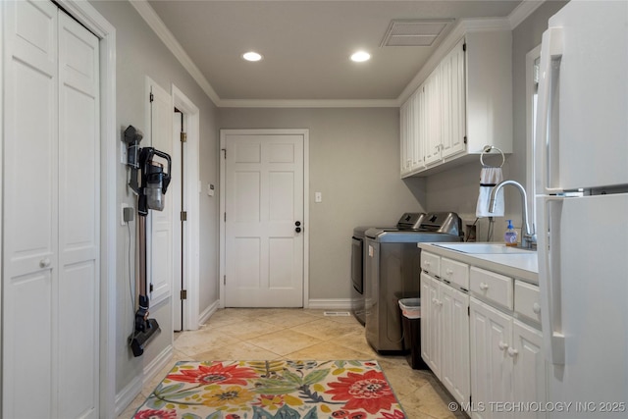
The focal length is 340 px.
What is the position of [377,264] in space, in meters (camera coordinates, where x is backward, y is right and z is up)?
(-2.75, 0.51, -0.44)

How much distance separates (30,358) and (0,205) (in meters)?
0.62

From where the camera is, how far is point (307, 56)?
112 inches

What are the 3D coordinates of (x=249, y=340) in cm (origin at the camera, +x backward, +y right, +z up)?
(-301, -57, -116)

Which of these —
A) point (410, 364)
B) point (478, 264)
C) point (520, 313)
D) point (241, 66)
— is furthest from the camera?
point (241, 66)

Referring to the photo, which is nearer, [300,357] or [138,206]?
[138,206]

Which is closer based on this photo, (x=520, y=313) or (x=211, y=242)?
(x=520, y=313)

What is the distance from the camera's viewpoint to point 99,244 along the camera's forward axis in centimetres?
179

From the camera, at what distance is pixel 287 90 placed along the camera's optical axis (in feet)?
12.1

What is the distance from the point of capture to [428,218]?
3.33 meters

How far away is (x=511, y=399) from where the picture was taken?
4.36ft

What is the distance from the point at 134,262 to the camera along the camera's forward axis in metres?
2.08

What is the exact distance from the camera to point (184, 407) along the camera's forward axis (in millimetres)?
1954

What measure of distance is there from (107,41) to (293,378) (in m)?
2.30

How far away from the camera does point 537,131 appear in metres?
0.93

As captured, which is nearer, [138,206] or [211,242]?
[138,206]

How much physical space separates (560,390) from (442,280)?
1.12 m

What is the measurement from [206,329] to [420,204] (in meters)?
2.69

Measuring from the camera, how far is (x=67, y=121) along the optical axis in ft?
5.11

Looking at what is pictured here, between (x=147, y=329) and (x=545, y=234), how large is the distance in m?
2.15

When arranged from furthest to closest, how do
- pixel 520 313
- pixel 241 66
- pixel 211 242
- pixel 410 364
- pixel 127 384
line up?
pixel 211 242 > pixel 241 66 > pixel 410 364 > pixel 127 384 > pixel 520 313

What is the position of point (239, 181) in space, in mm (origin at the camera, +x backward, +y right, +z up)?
(-4066, -883, 339)

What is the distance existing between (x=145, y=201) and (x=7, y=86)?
95 cm
